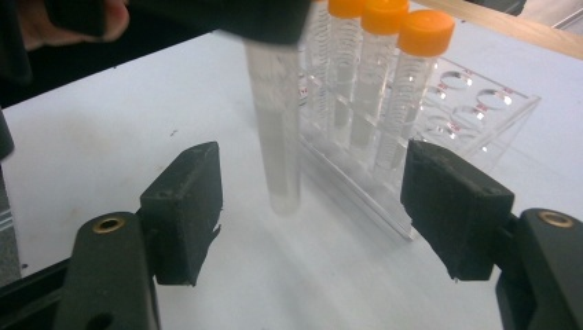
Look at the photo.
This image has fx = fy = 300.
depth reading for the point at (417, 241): 18.8 cm
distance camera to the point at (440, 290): 16.9 cm
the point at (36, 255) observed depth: 19.8 cm
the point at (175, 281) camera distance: 7.5 cm
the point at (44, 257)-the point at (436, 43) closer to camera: the point at (436, 43)
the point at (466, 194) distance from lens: 7.4 cm
